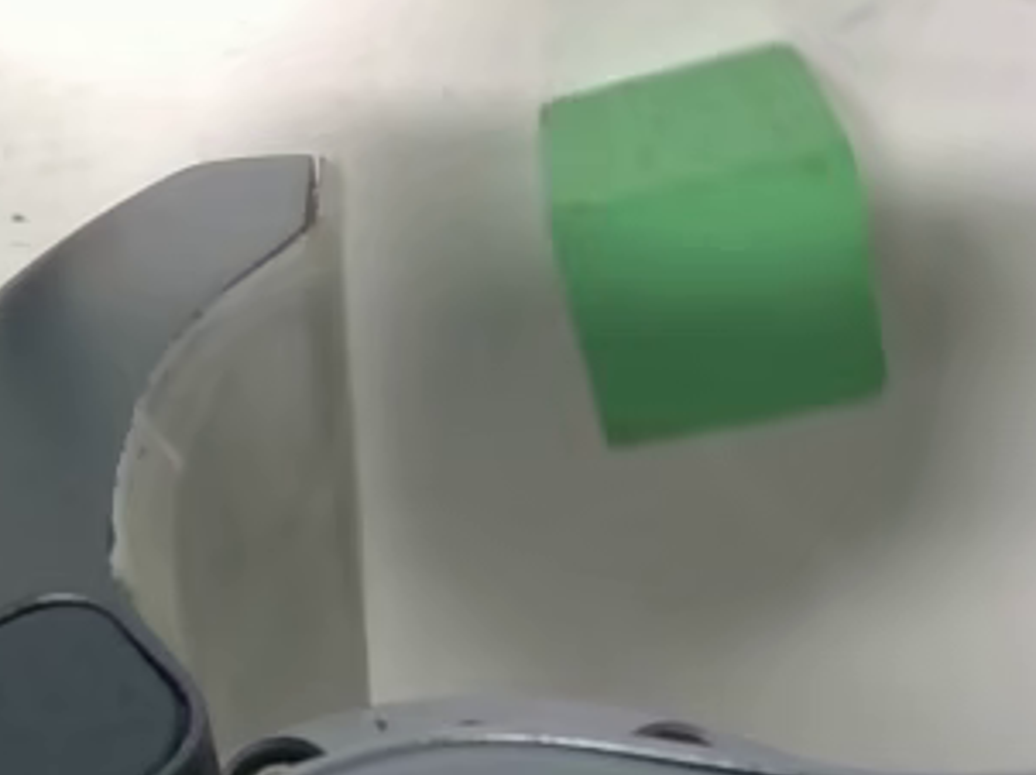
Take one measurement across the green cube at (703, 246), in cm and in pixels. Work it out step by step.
Physical size: about 4.1 cm
Opposite edges: (562, 279), (869, 209)
Size in pixels = sqrt((869 - 562)^2 + (279 - 209)^2) = 315 px
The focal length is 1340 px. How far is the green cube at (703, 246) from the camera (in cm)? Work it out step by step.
Distance from the camera = focal length * physical size / size in pixels = 1340 * 4.1 / 315 = 17.4 cm
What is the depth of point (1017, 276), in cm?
21.6
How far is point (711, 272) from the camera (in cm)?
18.1
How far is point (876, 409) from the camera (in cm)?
23.1
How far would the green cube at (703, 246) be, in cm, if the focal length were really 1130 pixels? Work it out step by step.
Distance from the camera = focal length * physical size / size in pixels = 1130 * 4.1 / 315 = 14.7 cm
